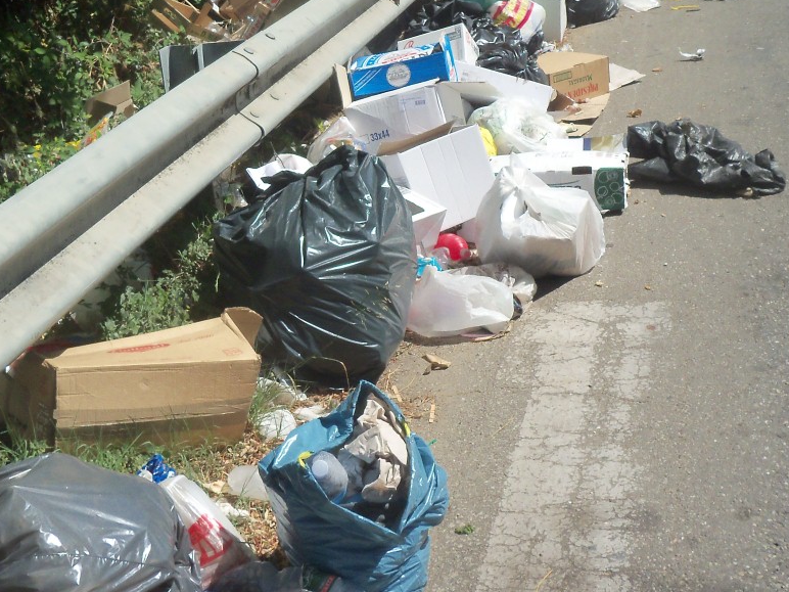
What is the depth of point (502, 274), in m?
3.830
